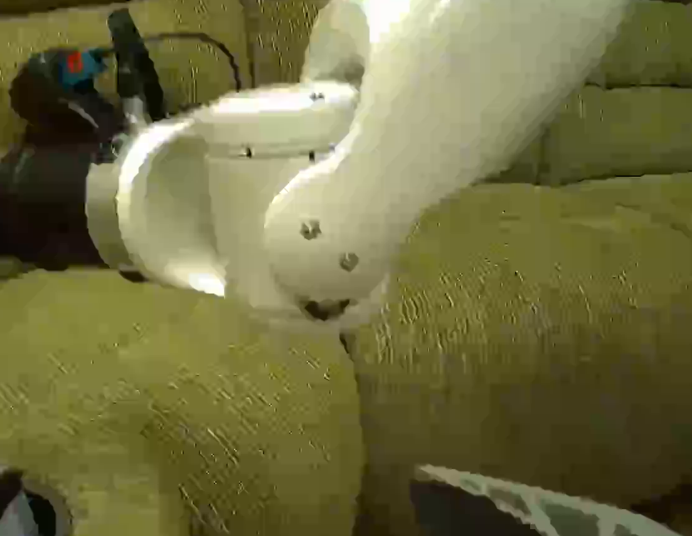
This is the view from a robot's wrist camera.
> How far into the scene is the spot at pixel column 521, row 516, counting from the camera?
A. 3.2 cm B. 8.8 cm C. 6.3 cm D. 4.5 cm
B
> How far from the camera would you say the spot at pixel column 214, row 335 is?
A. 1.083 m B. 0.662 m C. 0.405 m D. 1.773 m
B
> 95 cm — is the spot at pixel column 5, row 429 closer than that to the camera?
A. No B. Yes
B
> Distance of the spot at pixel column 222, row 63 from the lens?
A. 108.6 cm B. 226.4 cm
A
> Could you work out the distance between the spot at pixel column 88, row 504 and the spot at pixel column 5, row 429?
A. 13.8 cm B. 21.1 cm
B
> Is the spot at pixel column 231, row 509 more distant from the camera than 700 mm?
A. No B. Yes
A
